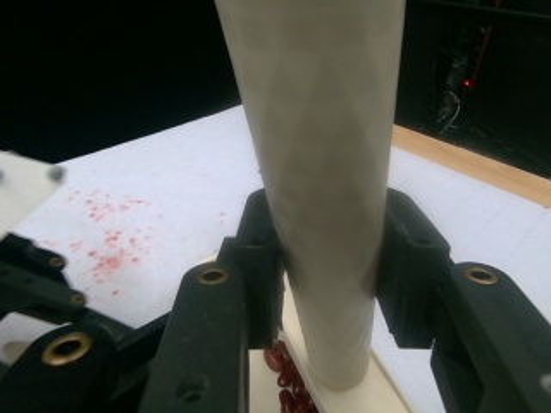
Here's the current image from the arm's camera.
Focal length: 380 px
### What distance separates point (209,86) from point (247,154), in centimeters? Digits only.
88.7

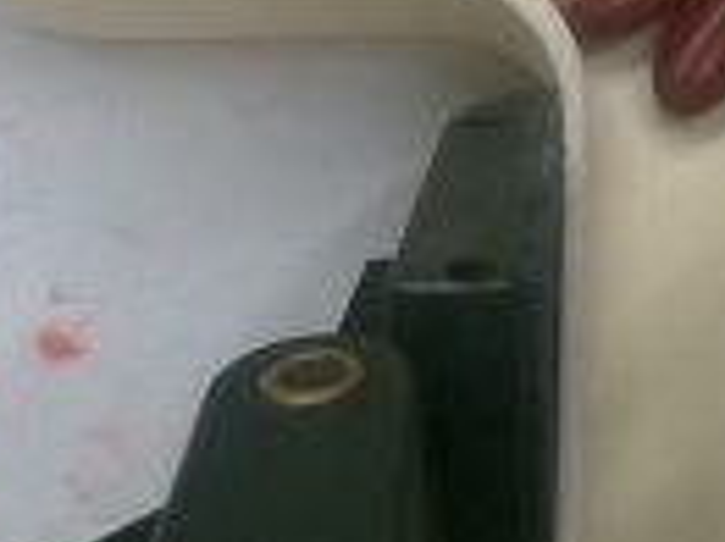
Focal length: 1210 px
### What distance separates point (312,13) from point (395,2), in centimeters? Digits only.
0.8

